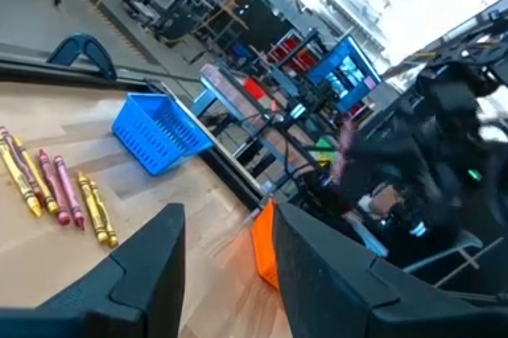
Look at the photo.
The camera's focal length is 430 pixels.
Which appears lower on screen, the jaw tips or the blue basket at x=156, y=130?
In the 2D image, the jaw tips appear lower than the blue basket at x=156, y=130.
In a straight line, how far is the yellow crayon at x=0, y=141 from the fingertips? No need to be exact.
Measured at the fingertips, my distance to the yellow crayon at x=0, y=141 is 13 in.
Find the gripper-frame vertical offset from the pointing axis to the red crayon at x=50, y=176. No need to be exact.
The up/down offset of the red crayon at x=50, y=176 from the tool axis, in the gripper's frame, is 4 in down.
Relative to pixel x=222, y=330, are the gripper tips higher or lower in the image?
The gripper tips are higher in the image.
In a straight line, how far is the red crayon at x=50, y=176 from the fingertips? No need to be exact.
Measured at the fingertips, my distance to the red crayon at x=50, y=176 is 13 in.
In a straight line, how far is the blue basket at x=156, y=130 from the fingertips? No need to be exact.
Measured at the fingertips, my distance to the blue basket at x=156, y=130 is 17 in.
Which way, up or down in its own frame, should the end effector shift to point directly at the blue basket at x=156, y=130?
In the gripper frame, pointing straight at the blue basket at x=156, y=130 requires the gripper to move down.
